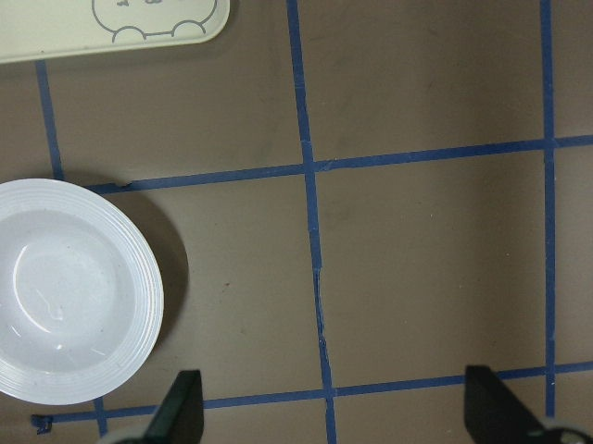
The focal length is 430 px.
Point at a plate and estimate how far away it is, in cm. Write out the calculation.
Location: (81, 284)
Edges: (81, 188), (81, 401)
Size in the image = 401 - 188 = 213 px
True size ≈ 21.2 cm
Depth = focal length * true size / size in the image = 430 * 21.2 / 213 = 42.8 cm
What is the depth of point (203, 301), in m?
0.441
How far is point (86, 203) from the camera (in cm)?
39.3
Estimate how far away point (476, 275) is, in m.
0.441
